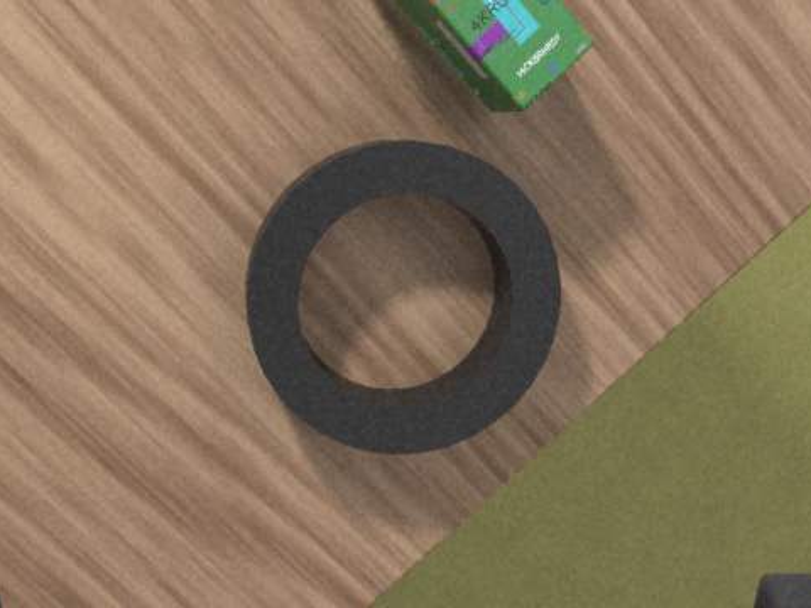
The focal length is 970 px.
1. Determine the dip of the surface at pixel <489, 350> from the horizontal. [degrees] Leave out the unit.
89
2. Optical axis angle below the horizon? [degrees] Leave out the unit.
75
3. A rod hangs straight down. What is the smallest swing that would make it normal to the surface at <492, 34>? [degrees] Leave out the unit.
0
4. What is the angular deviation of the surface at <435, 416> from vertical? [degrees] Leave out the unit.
90
